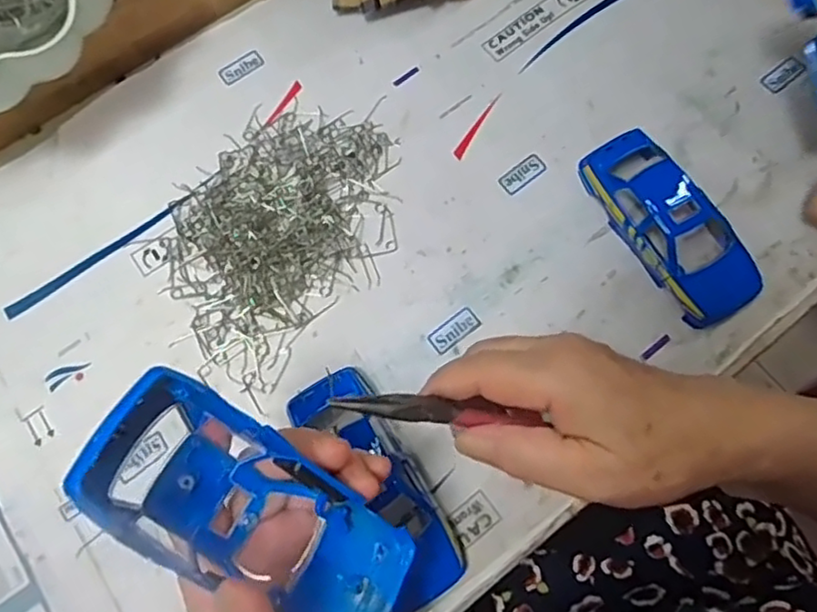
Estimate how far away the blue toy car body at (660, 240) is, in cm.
39.9
